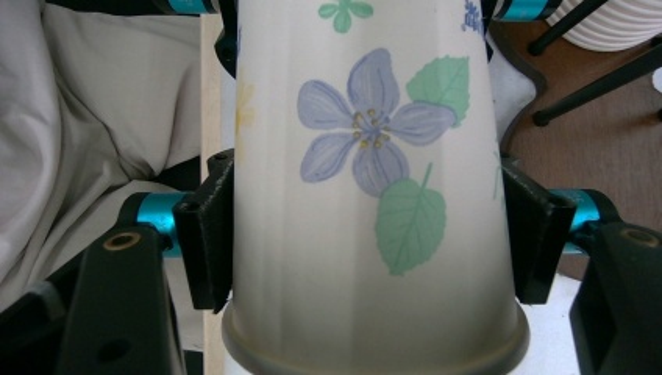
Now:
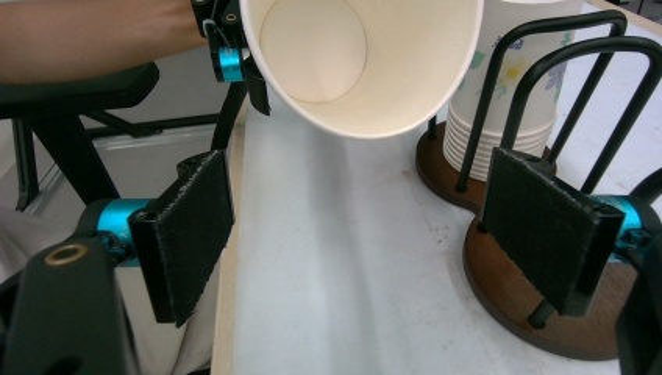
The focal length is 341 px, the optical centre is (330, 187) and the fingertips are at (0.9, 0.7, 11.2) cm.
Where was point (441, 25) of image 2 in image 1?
out of view
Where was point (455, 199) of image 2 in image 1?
[521, 62]
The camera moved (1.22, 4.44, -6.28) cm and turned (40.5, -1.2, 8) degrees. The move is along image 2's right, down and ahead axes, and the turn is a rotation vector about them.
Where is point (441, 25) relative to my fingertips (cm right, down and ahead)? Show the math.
Match in image 1: out of view, so can't triangulate
Depth: about 11.6 cm
Right of the camera = (x - centre x) * depth / focal length = (441 - 330) * 11.6 / 341 = 3.8 cm
Down from the camera = (y - centre y) * depth / focal length = (25 - 187) * 11.6 / 341 = -5.5 cm
From the fingertips = (right, down, depth) - fingertips = (3.8, -5.5, 11.6) - (0.9, 0.7, 11.2) = (2.9, -6.2, 0.4) cm
Would closing now pinch that exact spot? no
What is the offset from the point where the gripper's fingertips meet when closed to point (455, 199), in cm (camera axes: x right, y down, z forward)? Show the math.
Match in image 1: (521, 62)
Lens distortion: small
Corrected for the turn = (521, 62) rotated by (-40.5, 1.2, -8) degrees = (524, 286)
Disparity in y = 286 - 199 = 87 px
Pixels from centre = 286 - 187 = 99 px
Depth = (focal length * move down - pixels from centre * move ahead) / disparity = (341 * 4.44 - 99 * (-6.28)) / 87 = (1514.04 - (-621.72)) / 87 = 2135.76 / 87 = 24.5 cm
Right of the camera = (x - centre x) * depth / focal length = (455 - 330) * 24.5 / 341 = 9.0 cm
Down from the camera = (y - centre y) * depth / focal length = (199 - 187) * 24.5 / 341 = 0.9 cm
From the fingertips = (right, down, depth) - fingertips = (9.0, 0.9, 24.5) - (0.9, 0.7, 11.2) = (8.1, 0.2, 13.3) cm
Would closing now pinch that exact spot? no
